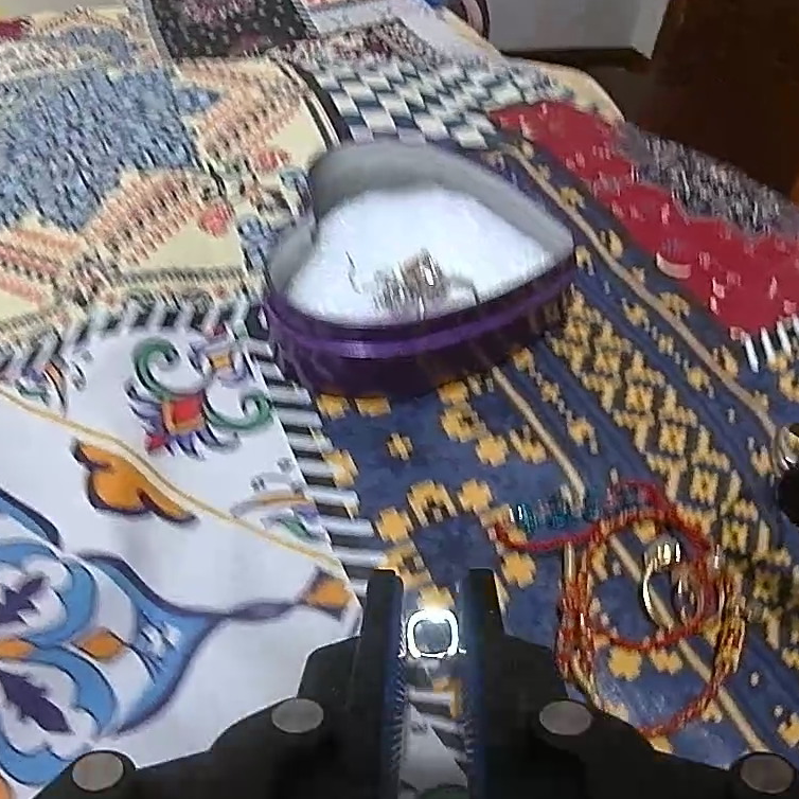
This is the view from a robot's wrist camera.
(1) width of the purple heart-shaped jewelry box? Roughly is fine.
Solution: 4 in
(2) Tell which is farther away: the patchwork bedspread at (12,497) or the purple heart-shaped jewelry box.
Solution: the purple heart-shaped jewelry box
(3) What is the true 3D distance from the purple heart-shaped jewelry box at (394,354) to the patchwork bedspread at (12,497)? Roughly is fine.
Solution: 4 in
